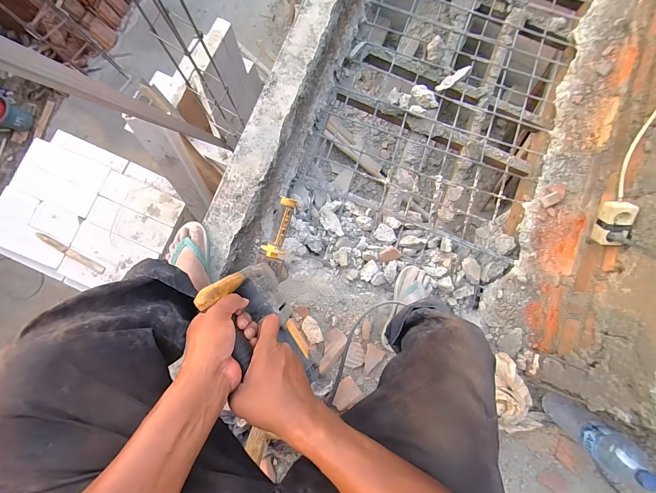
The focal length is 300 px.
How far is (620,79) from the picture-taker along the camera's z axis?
3.190 ft

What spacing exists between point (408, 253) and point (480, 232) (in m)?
0.36

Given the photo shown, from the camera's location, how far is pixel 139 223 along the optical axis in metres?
2.05

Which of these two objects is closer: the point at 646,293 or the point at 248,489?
the point at 248,489

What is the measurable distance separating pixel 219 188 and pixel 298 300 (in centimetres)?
40.9

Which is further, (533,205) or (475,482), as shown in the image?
(533,205)

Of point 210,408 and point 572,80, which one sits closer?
point 210,408

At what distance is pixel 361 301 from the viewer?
37.40 inches

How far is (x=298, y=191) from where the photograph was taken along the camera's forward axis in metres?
1.04

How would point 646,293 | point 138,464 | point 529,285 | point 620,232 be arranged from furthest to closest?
point 529,285 > point 620,232 > point 646,293 > point 138,464

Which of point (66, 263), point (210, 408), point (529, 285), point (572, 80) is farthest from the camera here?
point (66, 263)

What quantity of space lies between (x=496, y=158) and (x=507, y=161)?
44mm

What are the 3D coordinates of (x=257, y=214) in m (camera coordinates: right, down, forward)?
(-0.215, -0.097, 0.906)

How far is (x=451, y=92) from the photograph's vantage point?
3.708ft

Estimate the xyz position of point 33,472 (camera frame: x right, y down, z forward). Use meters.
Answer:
(-0.281, 0.216, 0.286)

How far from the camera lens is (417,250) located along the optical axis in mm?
1007

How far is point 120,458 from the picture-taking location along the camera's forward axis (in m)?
0.29

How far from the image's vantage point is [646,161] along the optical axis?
767 millimetres

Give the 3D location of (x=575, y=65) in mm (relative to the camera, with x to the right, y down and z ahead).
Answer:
(858, -626, 1036)

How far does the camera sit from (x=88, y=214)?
81.56 inches

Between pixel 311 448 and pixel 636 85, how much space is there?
4.342 ft

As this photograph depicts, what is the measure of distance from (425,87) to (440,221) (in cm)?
47.4

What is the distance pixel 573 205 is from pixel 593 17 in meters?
0.70
